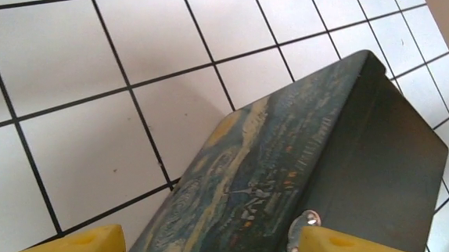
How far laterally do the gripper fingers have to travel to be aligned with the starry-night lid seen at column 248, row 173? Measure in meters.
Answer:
0.022 right
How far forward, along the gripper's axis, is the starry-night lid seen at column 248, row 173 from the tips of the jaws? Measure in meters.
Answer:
0.083
